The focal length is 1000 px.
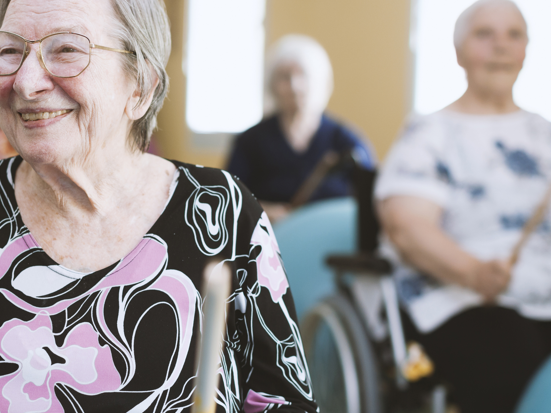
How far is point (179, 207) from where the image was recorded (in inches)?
46.7

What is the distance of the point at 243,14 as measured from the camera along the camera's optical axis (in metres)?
6.09

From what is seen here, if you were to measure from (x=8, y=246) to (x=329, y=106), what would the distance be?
154 inches

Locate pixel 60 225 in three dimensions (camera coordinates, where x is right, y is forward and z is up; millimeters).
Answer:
(-252, 1152, -22)

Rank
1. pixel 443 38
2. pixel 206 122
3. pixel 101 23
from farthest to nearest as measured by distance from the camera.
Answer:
pixel 206 122
pixel 443 38
pixel 101 23

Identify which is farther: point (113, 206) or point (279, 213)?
point (279, 213)

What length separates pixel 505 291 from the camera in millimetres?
2204

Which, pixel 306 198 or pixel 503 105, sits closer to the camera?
pixel 503 105

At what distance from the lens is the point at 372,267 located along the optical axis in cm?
238

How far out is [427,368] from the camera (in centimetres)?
239

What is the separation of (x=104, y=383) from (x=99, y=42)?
1.25 feet

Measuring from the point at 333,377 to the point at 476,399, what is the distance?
64 cm

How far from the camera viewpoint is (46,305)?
1.09m

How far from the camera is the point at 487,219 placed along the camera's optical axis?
2.24 meters

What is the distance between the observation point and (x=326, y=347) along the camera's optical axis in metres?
2.73

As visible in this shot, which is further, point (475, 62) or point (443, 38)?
point (443, 38)

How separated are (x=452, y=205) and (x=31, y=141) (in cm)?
134

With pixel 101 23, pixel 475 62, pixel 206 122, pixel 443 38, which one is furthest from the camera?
pixel 206 122

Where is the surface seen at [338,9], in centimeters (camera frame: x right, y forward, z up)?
(30, 486, 95)

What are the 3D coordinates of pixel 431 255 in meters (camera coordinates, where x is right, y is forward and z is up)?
(0.34, 2.22, -0.11)

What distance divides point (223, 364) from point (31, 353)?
223 mm

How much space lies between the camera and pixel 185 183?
3.99 ft

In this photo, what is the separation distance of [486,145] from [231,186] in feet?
3.61
